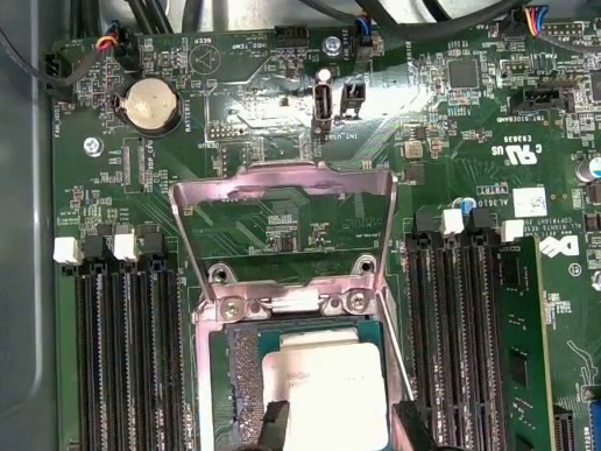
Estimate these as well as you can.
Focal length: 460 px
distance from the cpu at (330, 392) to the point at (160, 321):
7 centimeters.
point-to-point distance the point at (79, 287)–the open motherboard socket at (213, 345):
5 centimeters.
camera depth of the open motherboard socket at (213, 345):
17 centimeters.
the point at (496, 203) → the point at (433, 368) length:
7 centimeters.
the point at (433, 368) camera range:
17 centimeters.
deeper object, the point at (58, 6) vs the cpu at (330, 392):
The point at (58, 6).
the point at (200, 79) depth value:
18 centimeters.
